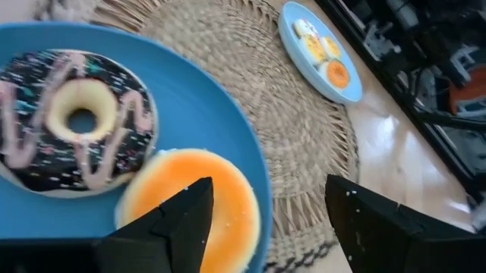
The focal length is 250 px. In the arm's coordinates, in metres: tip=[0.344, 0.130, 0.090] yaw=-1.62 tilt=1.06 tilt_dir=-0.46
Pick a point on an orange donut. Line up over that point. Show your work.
Orange donut: at (231, 208)
Going straight down, the gripper lands at: (216, 207)
Error right in the picture ≈ 0.010 m
Error up in the picture ≈ 0.001 m
Picture right, in the arm's axes = (cos(yaw), sin(yaw)) = (cos(-1.62), sin(-1.62)) = (-0.049, -0.999)
Picture up, in the arm's axes = (-sin(yaw), cos(yaw)) = (0.999, -0.049)
Move = error right × picture right + error up × picture up = 0.010 × (-0.049, -0.999) + 0.001 × (0.999, -0.049) = (0.001, -0.010) m
Target = tip + move = (0.344, 0.130) + (0.001, -0.010) = (0.345, 0.120) m
Length of the move = √(0.001² + (-0.010)²) = 0.010 m
Lined up already (within 0.02 m)? 0.010 < 0.02, so yes
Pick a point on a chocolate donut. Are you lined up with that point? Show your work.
Chocolate donut: at (76, 120)
Going straight down, the gripper lands at: (216, 207)
Error right in the picture ≈ -0.081 m
Error up in the picture ≈ 0.039 m
Picture right, in the arm's axes = (cos(yaw), sin(yaw)) = (cos(-1.62), sin(-1.62)) = (-0.049, -0.999)
Picture up, in the arm's axes = (-sin(yaw), cos(yaw)) = (0.999, -0.049)
Move = error right × picture right + error up × picture up = -0.081 × (-0.049, -0.999) + 0.039 × (0.999, -0.049) = (0.043, 0.079) m
Target = tip + move = (0.344, 0.130) + (0.043, 0.079) = (0.387, 0.209) m
Length of the move = √(0.043² + 0.079²) = 0.090 m
Lined up (within 0.02 m)? 0.090 ≥ 0.02, so no
